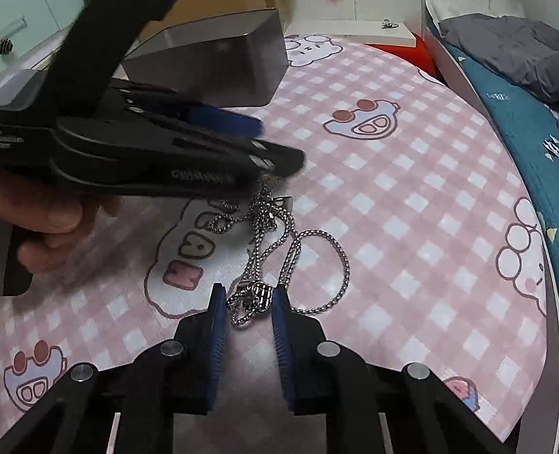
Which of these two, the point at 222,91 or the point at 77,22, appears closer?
the point at 77,22

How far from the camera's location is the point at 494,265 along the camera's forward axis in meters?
0.129

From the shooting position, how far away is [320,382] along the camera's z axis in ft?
0.228

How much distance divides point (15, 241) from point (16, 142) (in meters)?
0.073

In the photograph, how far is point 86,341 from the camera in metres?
0.133

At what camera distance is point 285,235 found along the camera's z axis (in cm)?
15.9

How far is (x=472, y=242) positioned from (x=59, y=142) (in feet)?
0.626

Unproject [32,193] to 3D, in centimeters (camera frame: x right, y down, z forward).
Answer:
(-8.9, -1.2, 8.0)

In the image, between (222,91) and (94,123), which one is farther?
(222,91)

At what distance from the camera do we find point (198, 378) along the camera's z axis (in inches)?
2.65

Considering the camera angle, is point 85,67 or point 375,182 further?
point 375,182

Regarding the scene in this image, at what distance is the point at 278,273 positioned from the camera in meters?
0.146

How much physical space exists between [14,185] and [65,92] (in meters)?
0.040

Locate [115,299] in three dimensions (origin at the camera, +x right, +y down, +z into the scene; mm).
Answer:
(-93, 43, 148)

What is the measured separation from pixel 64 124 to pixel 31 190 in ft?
0.105

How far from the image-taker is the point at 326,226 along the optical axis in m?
0.159

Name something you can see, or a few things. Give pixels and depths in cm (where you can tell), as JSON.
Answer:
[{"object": "silver chain necklace", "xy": [292, 255]}, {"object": "pink checked tablecloth", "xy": [416, 205], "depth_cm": 16.0}]

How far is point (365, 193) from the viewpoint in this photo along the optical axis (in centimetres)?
16.9
